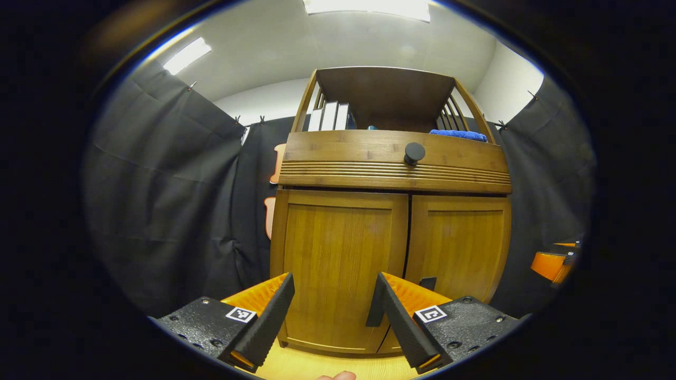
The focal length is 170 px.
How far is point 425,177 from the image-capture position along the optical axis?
0.994 ft

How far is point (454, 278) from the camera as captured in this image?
0.805ft

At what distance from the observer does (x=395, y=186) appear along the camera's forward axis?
310mm

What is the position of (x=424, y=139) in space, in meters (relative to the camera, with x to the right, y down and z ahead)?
(0.198, -0.135, 0.324)

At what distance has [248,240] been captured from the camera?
0.926 metres

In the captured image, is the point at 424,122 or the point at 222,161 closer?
the point at 424,122

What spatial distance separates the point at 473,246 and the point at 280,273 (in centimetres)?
42.9

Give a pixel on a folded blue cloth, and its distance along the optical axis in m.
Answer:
(458, 134), 0.336 m

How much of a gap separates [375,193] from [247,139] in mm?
1157

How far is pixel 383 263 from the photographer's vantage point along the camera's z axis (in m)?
0.292

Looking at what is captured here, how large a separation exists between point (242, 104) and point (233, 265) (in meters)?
2.089

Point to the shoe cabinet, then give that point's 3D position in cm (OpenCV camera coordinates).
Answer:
(391, 221), at (10.5, 6.3, 31.0)

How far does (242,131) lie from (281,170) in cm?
107.7

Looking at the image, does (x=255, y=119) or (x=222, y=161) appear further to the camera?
(x=255, y=119)

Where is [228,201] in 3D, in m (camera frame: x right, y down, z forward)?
(-0.673, 0.062, 0.900)

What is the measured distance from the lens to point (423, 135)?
32.7 centimetres

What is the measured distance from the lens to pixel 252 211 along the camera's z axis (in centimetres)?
97.3

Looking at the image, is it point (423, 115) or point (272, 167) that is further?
point (272, 167)

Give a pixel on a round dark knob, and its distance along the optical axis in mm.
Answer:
(414, 152), 281 mm

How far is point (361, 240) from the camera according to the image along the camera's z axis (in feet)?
1.026
